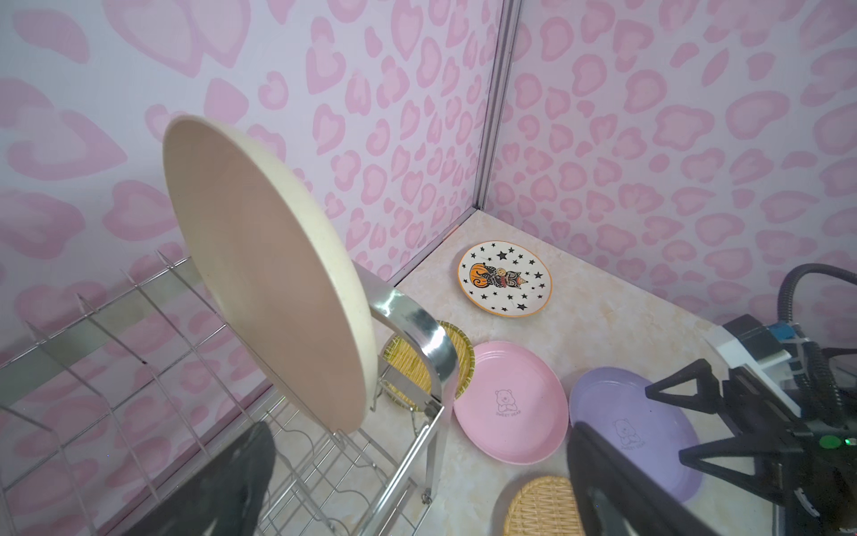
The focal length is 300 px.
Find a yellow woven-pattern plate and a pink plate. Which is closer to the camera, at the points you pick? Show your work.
Yellow woven-pattern plate: pixel (542, 508), depth ≈ 43.1 cm
Pink plate: pixel (510, 408), depth ≈ 53.1 cm
Compare the depths: 43.1 < 53.1
Closer: yellow woven-pattern plate
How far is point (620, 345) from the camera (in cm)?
61.8
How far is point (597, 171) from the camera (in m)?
0.707
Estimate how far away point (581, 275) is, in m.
0.743
